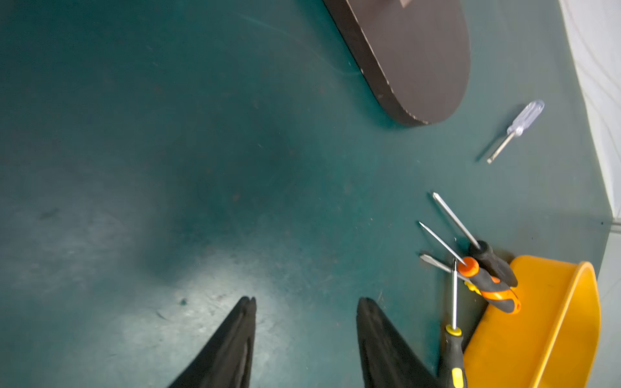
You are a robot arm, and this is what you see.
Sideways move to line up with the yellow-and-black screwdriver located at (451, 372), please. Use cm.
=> Right by 15.3 cm.
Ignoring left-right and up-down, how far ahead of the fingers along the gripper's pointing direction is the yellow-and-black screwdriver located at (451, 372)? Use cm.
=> 6.1 cm.
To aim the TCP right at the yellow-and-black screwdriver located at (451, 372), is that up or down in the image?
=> Down.
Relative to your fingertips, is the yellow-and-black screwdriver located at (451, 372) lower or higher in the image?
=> Lower.
